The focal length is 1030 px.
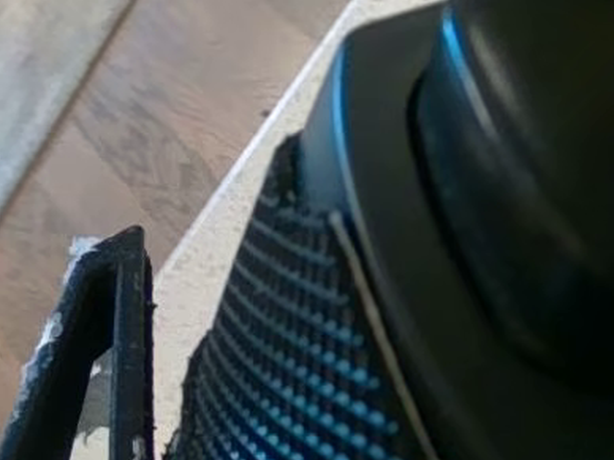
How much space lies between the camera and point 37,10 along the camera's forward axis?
6.442 ft

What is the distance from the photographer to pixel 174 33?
171.7 cm

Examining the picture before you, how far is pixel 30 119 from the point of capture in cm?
190.4

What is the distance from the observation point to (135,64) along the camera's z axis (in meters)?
1.763

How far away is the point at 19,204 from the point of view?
1.875m

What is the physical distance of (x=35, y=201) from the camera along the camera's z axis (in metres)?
1.851

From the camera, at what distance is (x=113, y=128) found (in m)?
1.764

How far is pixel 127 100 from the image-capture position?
175.6 cm

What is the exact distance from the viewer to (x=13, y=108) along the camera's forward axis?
1.946m
